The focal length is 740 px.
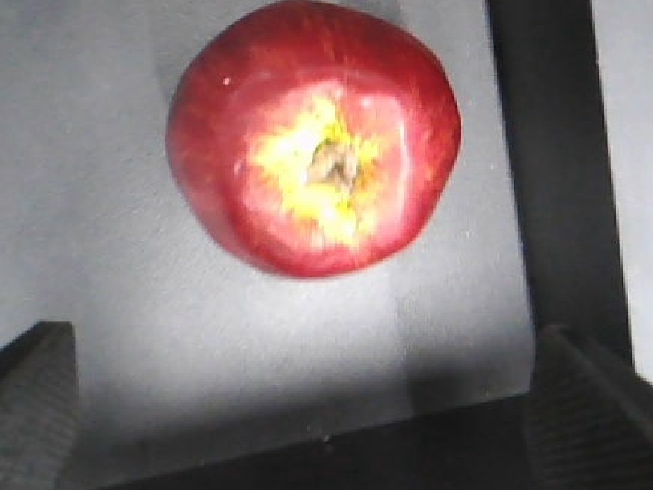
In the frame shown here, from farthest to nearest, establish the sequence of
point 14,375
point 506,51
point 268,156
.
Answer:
1. point 506,51
2. point 268,156
3. point 14,375

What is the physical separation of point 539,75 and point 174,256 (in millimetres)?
129

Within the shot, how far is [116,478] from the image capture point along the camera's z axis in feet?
0.873

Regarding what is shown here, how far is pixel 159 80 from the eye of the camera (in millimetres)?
232

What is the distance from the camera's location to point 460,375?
0.268 meters

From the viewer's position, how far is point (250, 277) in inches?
9.96

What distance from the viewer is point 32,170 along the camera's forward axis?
9.29 inches

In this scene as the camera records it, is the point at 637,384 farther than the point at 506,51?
No

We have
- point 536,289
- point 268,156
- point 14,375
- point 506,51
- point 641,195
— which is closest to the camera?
point 14,375

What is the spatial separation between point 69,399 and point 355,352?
0.157 meters

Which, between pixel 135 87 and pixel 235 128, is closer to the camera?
pixel 235 128

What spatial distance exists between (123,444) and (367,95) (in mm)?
163

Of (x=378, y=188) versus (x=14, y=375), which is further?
(x=378, y=188)

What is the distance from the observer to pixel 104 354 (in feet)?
0.837

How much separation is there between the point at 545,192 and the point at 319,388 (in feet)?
0.336

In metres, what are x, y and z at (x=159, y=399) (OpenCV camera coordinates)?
(-0.058, 0.053, 0.261)

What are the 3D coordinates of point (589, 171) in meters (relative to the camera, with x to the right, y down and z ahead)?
(0.069, -0.020, 0.198)

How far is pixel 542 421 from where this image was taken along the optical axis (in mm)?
119

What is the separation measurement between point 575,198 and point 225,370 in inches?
5.09

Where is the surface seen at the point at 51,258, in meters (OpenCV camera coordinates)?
(-0.090, 0.004, 0.244)

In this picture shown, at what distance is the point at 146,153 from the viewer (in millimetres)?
238

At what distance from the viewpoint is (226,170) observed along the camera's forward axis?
16.8cm
